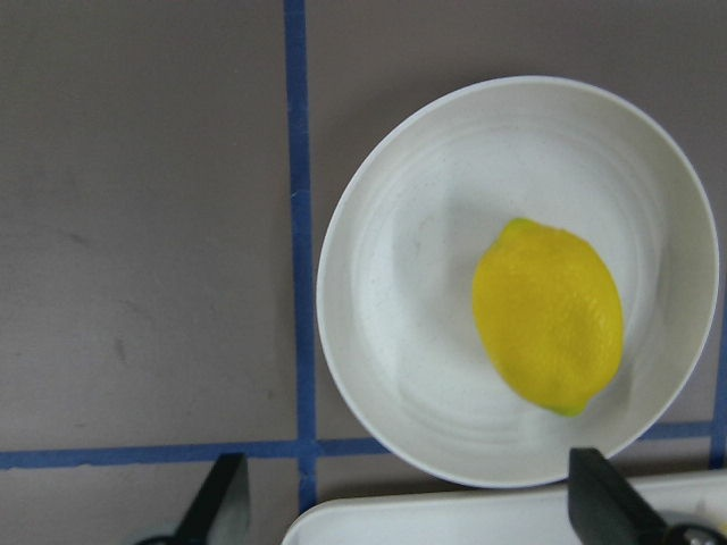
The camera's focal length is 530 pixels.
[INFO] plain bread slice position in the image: Can't see any plain bread slice.
[INFO] lemon position in the image: column 546, row 317
[INFO] Euclidean distance the spot at column 700, row 420 to the spot at column 612, row 214: 135 mm.
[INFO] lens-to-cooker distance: Not in this picture.
